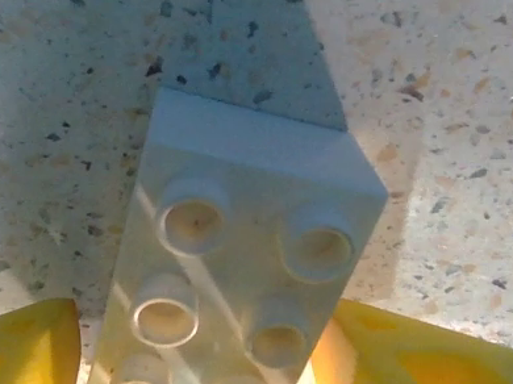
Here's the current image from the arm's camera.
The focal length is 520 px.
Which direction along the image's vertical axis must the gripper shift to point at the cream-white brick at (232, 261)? up
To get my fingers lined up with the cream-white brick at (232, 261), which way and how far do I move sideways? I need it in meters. 0.005 right
